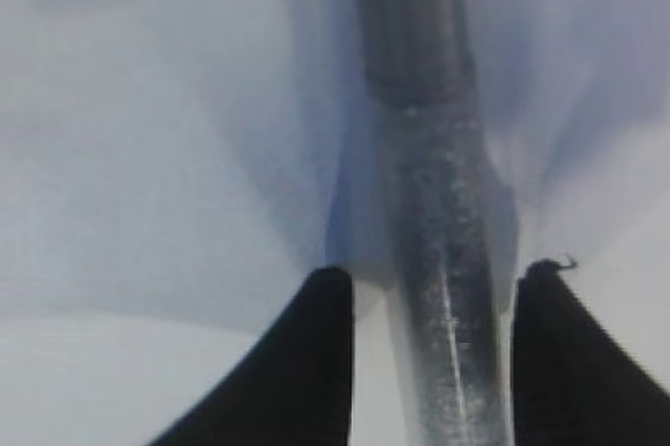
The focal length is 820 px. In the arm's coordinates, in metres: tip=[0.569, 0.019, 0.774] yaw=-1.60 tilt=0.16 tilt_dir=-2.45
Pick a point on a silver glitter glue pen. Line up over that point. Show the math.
Silver glitter glue pen: at (427, 223)
Spot straight below the gripper: (434, 326)
Offset right in the picture ≈ -0.001 m
Offset up in the picture ≈ 0.017 m
Picture right, in the arm's axes = (cos(yaw), sin(yaw)) = (cos(-1.60), sin(-1.60)) = (-0.029, -1.000)
Picture up, in the arm's axes = (-sin(yaw), cos(yaw)) = (1.000, -0.029)
Move = offset right × picture right + offset up × picture up = -0.001 × (-0.029, -1.000) + 0.017 × (1.000, -0.029) = (0.017, 0.001) m
Target = tip + move = (0.569, 0.019) + (0.017, 0.001) = (0.586, 0.020) m
Distance to move = √(0.017² + 0.001²) = 0.017 m
Lined up before moving (within 0.02 m)? 0.017 < 0.02, so yes
